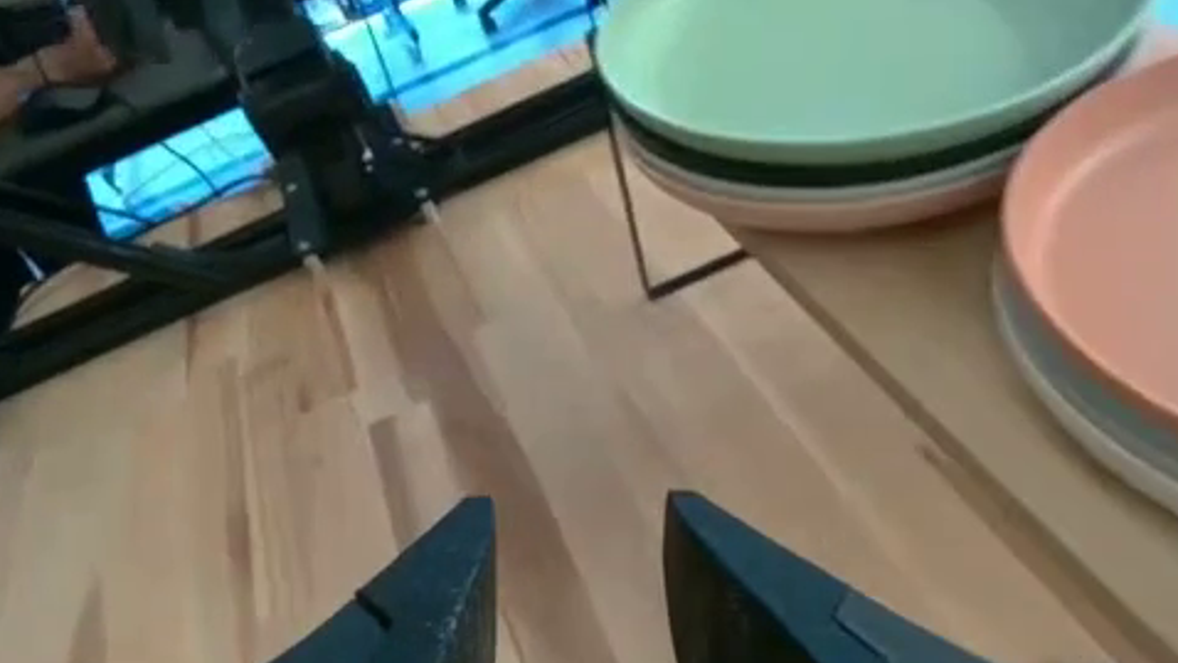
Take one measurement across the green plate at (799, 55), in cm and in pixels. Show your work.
Physical size ≈ 17.9 cm
Edges: (597, 55), (1117, 55)
Size in pixels = 1117 - 597 = 520 px
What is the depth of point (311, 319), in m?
0.631
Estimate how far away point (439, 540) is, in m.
0.088
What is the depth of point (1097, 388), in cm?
18.9
